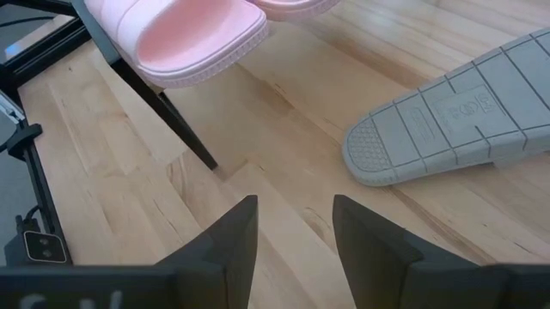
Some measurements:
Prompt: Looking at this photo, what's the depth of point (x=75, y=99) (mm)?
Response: Around 496 millimeters.

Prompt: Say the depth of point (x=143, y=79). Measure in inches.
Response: Around 8.6 inches.

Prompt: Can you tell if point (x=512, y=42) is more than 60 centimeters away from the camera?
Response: No.

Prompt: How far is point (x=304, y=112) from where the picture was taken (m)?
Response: Around 0.363 meters.

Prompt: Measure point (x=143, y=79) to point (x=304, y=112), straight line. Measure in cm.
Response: Around 20.4 centimeters.

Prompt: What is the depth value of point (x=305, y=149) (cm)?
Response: Around 33.6 centimeters.

